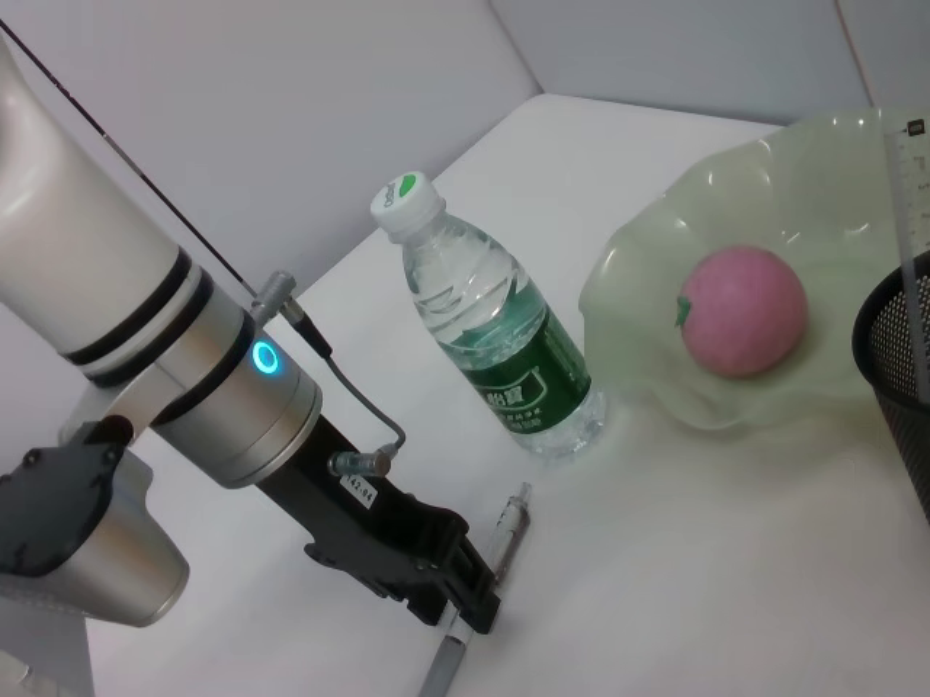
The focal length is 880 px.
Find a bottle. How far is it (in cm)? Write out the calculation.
Pixel: (494, 341)
Edges: (392, 182), (582, 448)
Apparent size = √((582 - 392)² + (448 - 182)²) = 327 px
Real size ≈ 17.8 cm
Depth = focal length · real size / apparent size = 880 · 17.8 / 327 = 47.9 cm
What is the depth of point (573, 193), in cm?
70.5
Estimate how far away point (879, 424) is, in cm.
40.0
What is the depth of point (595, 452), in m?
0.485
